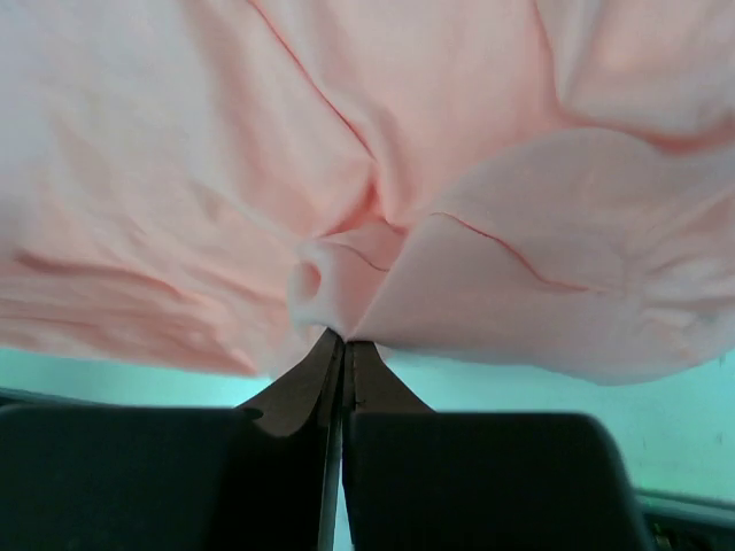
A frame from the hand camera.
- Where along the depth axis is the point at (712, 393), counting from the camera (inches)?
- ~9.6 inches
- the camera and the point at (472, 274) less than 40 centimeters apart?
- Yes
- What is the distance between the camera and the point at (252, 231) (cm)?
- ~27.7 centimeters
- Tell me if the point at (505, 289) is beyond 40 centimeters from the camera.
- No
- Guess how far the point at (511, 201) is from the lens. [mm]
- ~214 millimeters
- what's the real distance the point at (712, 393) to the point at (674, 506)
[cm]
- ~9.6 centimeters
